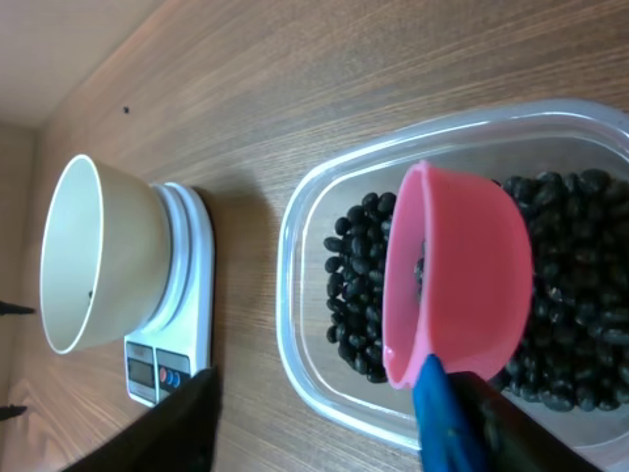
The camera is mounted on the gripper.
**In this photo, does pixel (481, 70) lie less than 50 cm from the point the shot was taken from? True or false?**
True.

**In this photo, does pixel (109, 32) lie less than 40 cm from the point the shot was taken from? True or false?**
False.

**Range to pixel (173, 226) (cm)? Roughly is fine.**
37 cm.

**Camera distance of pixel (315, 328) (cm)? Roughly is fine.**
21 cm.

**Distance of pixel (607, 126) from the lens (cm)? Roughly is fine.**
11 cm.

**closer one? pixel (153, 139) / pixel (332, 269)**
Pixel (332, 269).

**What's the 3D distance pixel (153, 139) to pixel (332, 269) (cm)? Roughly is fine.**
39 cm.

